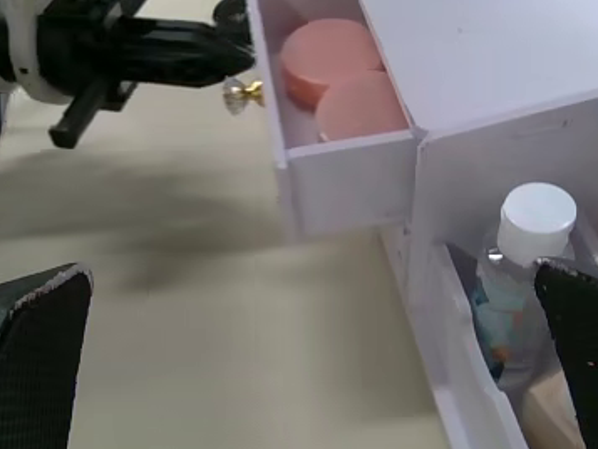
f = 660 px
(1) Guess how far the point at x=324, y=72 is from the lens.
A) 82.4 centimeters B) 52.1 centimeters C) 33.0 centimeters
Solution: C
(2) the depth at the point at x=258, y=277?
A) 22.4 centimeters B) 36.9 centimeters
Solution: B
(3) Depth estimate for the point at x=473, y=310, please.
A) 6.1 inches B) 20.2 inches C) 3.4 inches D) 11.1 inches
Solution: D
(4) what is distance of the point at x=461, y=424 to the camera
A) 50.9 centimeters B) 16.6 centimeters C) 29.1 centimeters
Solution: C
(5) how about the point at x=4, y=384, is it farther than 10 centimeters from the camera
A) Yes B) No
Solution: B
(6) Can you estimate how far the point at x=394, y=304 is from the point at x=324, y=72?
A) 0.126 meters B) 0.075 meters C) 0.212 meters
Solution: A
